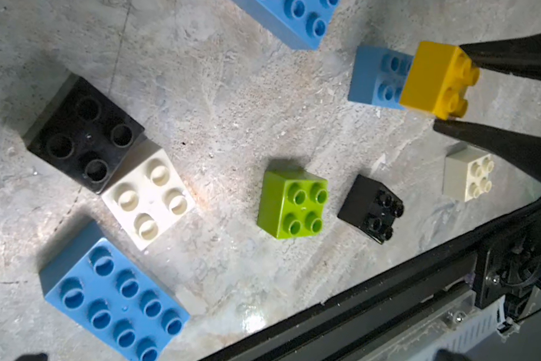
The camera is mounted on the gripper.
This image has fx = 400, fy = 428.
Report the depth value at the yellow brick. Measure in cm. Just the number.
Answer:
20.8
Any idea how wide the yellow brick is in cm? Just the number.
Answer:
3.0
